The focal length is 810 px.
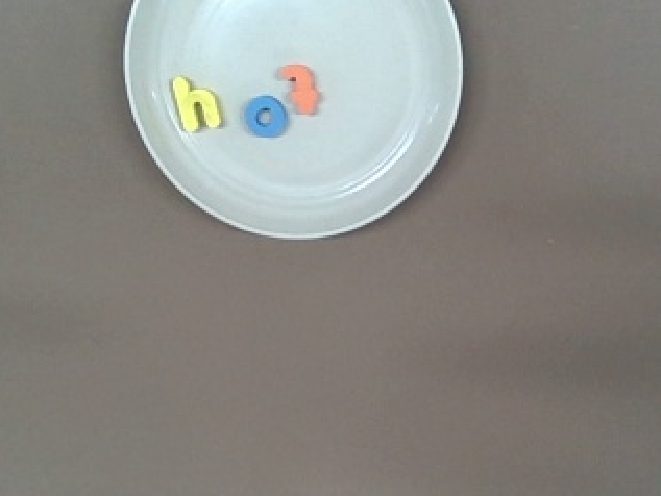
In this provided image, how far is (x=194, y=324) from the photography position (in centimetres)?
56.2

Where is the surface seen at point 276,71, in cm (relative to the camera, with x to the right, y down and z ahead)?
(-3.3, -10.7, 50.5)

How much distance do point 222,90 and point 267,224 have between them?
0.087 metres

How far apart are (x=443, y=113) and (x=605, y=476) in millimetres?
296

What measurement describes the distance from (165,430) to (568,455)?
0.295 meters

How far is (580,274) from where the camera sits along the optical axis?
0.535 m

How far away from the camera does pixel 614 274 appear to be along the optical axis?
53.4cm

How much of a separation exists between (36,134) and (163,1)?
124mm

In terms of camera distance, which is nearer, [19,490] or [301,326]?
[301,326]

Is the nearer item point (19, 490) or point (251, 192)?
point (251, 192)

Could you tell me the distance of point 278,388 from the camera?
1.877 ft

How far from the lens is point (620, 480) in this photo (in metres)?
0.579

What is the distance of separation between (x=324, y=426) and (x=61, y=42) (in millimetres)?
309

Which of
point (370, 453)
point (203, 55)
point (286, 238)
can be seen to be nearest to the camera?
point (203, 55)

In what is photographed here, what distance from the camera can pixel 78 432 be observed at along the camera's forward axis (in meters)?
0.592

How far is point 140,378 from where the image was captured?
1.890 feet

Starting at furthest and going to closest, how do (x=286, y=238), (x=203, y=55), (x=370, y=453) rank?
(x=370, y=453) > (x=286, y=238) > (x=203, y=55)

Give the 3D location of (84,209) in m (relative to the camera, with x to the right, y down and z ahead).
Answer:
(-0.162, -0.025, 0.542)

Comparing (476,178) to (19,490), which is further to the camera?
(19,490)

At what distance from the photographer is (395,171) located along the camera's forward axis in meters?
0.511

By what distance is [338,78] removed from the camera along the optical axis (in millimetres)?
503

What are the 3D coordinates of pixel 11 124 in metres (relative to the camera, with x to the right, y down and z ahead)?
(-0.204, -0.079, 0.528)

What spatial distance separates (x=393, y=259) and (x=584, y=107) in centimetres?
15.5
